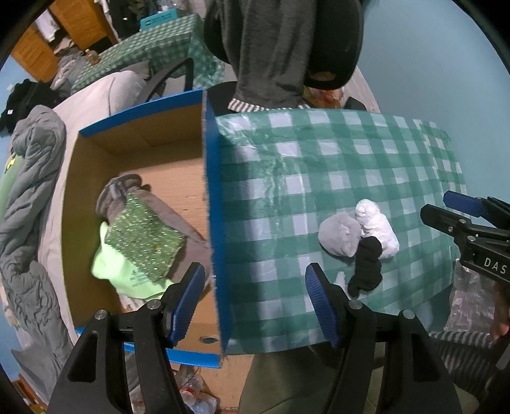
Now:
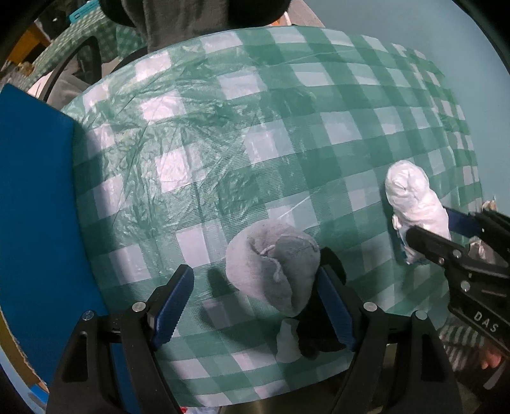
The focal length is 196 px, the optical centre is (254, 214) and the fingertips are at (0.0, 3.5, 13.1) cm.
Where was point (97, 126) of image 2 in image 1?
[244, 145]
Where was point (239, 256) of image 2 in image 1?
[327, 226]
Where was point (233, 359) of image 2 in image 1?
[304, 300]
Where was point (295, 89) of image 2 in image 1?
[354, 155]
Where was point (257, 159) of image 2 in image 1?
[335, 187]
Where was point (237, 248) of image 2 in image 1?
[326, 224]
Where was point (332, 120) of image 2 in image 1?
[369, 173]
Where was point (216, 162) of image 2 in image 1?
[316, 185]
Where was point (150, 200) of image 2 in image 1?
[282, 196]
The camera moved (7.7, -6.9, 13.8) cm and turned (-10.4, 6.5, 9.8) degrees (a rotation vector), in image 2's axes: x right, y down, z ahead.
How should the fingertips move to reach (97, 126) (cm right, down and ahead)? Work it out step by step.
In image 1: (244, 145)
Lens distortion: too large to triangulate
Depth by eye ≈ 12.4 cm
Right of the camera ≈ -14.6 cm
Down from the camera ≈ -8.2 cm
Offset = (right, down, depth) − fingertips = (-14.6, -8.2, 12.4) − (0.0, 3.5, 13.1) = (-14.6, -11.7, -0.7) cm
Would the fingertips close on that exact spot? no
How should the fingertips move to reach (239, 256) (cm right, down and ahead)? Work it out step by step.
In image 1: (327, 226)
Lens distortion: small
Without the rotation = (327, 226) rotated by (10.4, -6.5, -9.8) degrees = (301, 180)
Shift in y = 180 − 256 = -76 px
Pixels from centre = 180 − 214 = -34 px
Depth = (focal length × move down − pixels from centre × move ahead) ÷ shift = (196 × (-6.9) − (-34) × 13.8) ÷ (-76) = (-1352.4 − (-469.2)) ÷ (-76) = -883.2 ÷ (-76) = 11.6 cm
Right of the camera = (x − centre x) × depth ÷ focal length = (239 − 254) × 11.6 ÷ 196 = -0.9 cm
Down from the camera = (y − centre y) × depth ÷ focal length = (256 − 214) × 11.6 ÷ 196 = 2.5 cm
Offset = (right, down, depth) − fingertips = (-0.9, 2.5, 11.6) − (0.0, 3.5, 13.1) = (-0.9, -1.0, -1.5) cm
Would the fingertips close on that exact spot? maybe
